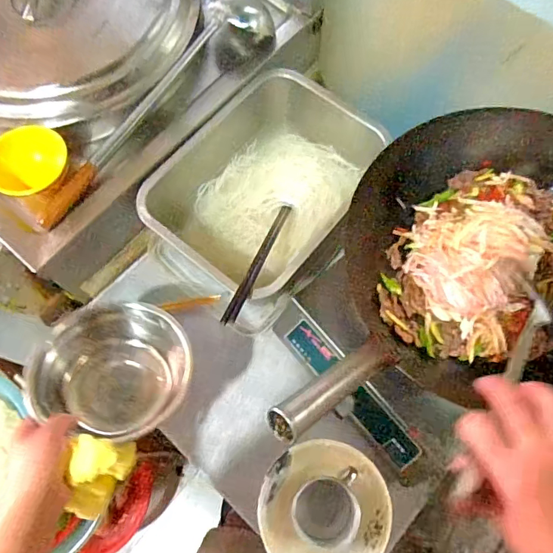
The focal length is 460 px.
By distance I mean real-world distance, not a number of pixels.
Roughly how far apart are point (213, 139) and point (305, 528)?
0.59 m

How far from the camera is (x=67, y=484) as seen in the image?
472 millimetres

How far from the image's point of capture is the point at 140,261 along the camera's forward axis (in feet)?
2.62

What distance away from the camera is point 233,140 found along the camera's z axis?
2.636 feet

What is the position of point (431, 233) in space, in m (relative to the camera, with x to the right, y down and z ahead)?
(0.203, -0.056, 0.607)

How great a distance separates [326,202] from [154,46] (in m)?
0.37

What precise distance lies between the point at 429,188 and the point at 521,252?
0.14 metres

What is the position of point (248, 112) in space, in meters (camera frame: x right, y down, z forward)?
(-0.048, -0.283, 0.802)

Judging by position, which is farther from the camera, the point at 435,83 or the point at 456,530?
the point at 435,83

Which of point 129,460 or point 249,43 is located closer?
point 129,460

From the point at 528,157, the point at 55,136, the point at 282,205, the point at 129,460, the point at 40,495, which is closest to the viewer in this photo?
the point at 40,495

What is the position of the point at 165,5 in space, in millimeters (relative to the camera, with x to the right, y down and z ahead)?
(-178, -437, 747)

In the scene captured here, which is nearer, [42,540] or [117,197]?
[42,540]

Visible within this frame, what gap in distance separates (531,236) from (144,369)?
553 mm

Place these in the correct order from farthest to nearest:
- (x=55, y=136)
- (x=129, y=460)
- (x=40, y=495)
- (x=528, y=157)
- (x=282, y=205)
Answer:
(x=282, y=205)
(x=55, y=136)
(x=528, y=157)
(x=129, y=460)
(x=40, y=495)

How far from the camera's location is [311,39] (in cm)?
81.6

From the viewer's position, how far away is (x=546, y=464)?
330 millimetres

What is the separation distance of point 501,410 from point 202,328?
472 mm

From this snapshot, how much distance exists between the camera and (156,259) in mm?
803

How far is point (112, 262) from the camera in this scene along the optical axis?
30.14 inches

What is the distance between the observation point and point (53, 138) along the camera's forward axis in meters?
0.68

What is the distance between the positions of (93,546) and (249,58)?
111.3 cm

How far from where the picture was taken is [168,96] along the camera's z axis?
727 mm
